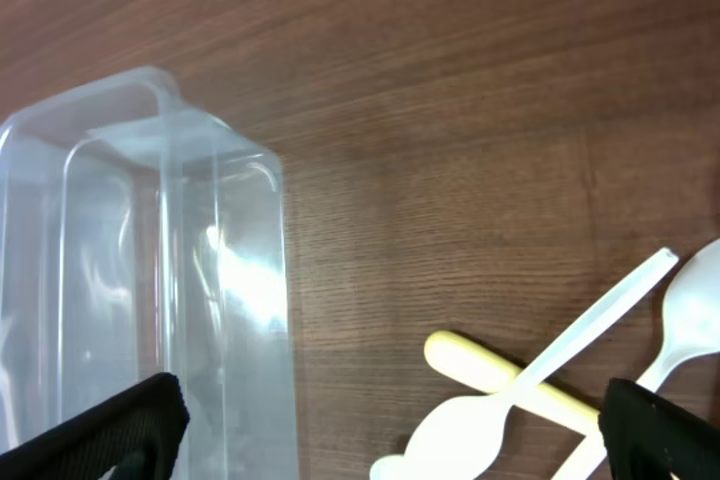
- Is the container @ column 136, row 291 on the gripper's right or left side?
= left
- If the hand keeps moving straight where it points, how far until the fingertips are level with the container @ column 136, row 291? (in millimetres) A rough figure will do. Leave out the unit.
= 203
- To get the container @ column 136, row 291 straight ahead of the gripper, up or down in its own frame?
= down
